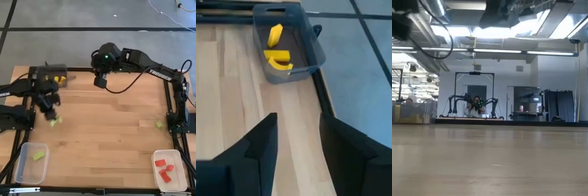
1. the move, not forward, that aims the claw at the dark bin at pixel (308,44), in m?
right: 0.061 and up: 0.000
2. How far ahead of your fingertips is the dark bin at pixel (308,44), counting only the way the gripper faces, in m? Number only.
0.431
